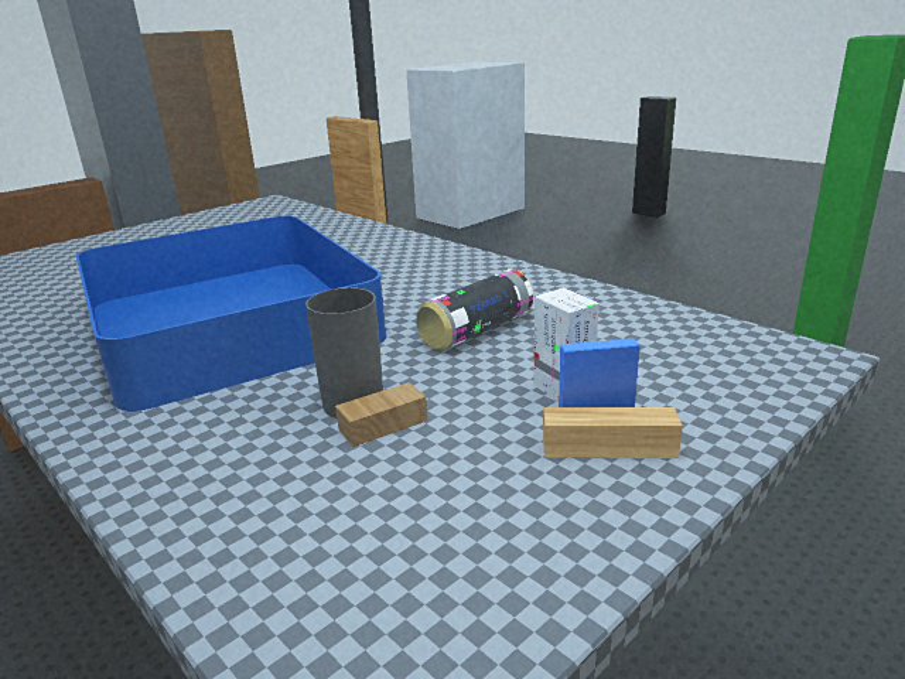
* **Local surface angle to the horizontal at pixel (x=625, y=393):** 90 degrees
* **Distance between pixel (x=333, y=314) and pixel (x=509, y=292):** 244 mm
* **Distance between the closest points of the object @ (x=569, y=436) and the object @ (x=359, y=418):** 100 mm
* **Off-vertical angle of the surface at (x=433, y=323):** 0 degrees
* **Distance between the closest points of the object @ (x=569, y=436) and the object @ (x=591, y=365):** 5 mm
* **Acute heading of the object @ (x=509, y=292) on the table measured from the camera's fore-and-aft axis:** 48 degrees
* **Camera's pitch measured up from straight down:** 65 degrees
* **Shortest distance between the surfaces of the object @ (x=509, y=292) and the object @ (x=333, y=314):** 90 mm
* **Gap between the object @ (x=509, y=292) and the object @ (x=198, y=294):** 38 mm
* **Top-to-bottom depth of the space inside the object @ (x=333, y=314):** 96 mm
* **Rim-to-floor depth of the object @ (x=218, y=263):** 70 mm
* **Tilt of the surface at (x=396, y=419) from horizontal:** 90 degrees
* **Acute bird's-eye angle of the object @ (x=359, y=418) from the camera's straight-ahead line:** 60 degrees
